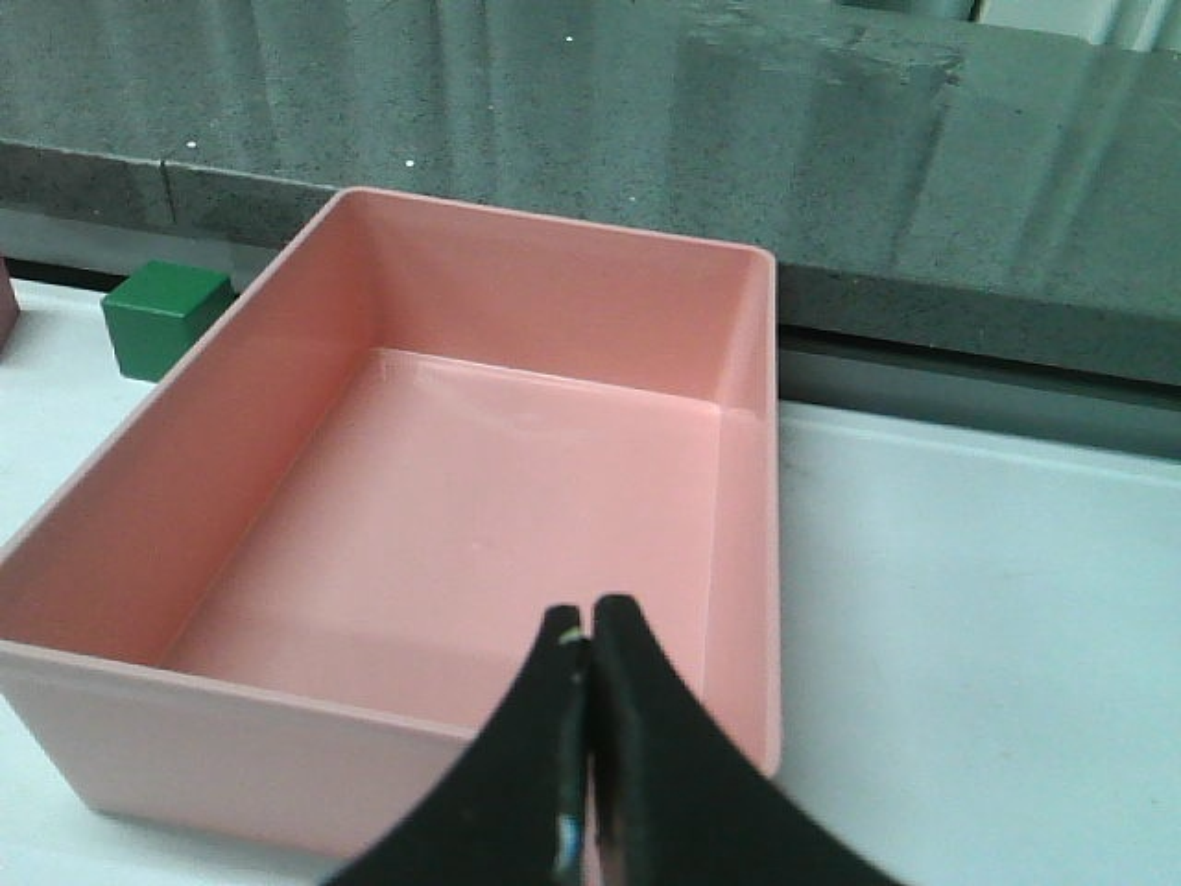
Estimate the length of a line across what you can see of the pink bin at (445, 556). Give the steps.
True size ≈ 25.4 cm
Edge pixels: (25, 527), (777, 519)
Size in the image = √((777 − 25)² + (527 − 519)²) = 752 px
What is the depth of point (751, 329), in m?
0.47
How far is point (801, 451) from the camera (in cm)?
51.6
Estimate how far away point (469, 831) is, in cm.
6.7
